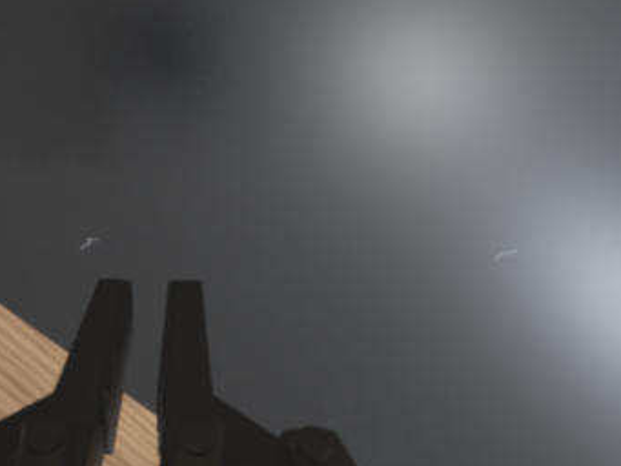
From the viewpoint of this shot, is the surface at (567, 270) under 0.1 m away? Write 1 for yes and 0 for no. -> 0
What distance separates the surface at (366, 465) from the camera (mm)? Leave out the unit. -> 224
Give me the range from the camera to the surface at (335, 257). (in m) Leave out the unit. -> 0.175
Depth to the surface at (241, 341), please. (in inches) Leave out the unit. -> 7.4
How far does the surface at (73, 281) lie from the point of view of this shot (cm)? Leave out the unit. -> 16.7
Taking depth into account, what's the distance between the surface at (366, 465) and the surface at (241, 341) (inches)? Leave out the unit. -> 2.8
